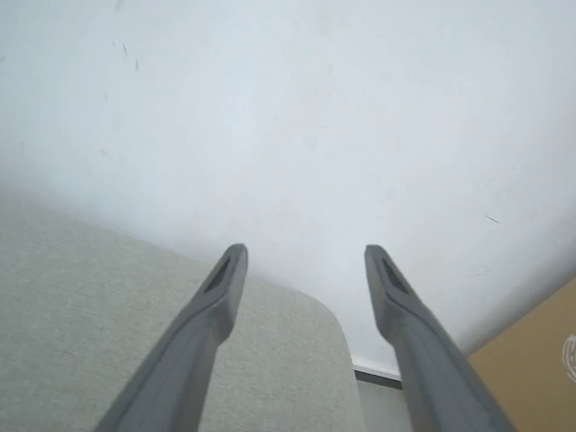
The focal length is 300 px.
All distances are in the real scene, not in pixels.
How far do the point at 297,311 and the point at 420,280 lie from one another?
0.982 feet

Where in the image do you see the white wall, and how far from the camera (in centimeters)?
(314, 120), 45.1 centimeters

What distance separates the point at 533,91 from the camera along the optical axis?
1.332 feet

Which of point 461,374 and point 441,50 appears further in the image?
point 441,50

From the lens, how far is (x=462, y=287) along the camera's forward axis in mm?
589

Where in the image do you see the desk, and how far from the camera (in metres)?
(15, 287), 0.285 metres

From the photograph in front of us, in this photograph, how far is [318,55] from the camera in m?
0.41

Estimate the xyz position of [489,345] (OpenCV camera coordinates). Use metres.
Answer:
(0.448, 0.287, 0.598)

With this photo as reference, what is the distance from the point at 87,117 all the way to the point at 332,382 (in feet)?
1.70

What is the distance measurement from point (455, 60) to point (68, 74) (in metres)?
0.54

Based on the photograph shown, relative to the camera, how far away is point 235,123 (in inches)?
18.13

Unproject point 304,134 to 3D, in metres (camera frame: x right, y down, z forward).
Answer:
(0.027, -0.123, 0.462)

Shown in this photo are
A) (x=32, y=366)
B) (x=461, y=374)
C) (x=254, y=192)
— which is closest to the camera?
(x=461, y=374)

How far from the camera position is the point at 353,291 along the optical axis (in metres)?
0.61

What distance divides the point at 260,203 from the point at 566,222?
1.843ft

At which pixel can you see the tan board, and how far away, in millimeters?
(525, 383), 509 millimeters

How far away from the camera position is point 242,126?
462mm

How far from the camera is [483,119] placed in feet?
1.41

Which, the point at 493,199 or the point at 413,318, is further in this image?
the point at 493,199

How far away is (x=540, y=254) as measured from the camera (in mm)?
538
